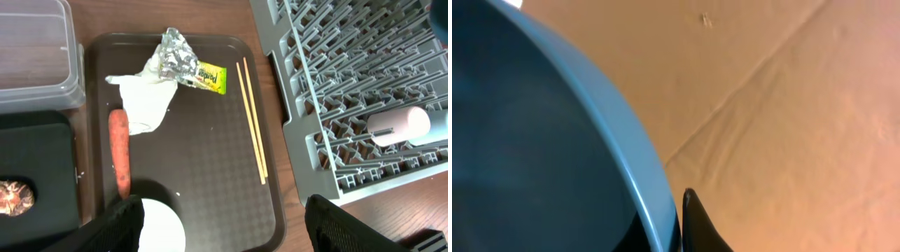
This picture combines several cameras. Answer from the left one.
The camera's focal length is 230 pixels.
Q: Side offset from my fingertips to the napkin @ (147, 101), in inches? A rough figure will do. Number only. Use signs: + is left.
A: 5
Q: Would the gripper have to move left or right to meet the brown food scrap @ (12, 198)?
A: left
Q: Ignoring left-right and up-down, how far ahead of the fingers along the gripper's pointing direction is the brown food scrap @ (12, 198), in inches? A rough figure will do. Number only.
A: 6
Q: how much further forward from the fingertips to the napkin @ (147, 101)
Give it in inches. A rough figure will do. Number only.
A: 11
